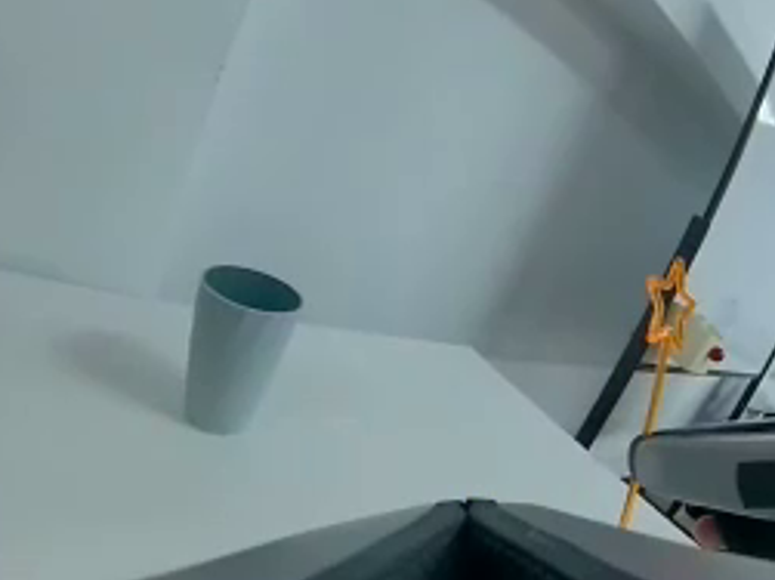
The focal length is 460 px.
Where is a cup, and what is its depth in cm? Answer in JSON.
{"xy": [245, 313], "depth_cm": 30.0}
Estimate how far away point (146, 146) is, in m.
0.411
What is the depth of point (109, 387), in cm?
31.8
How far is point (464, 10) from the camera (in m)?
0.715
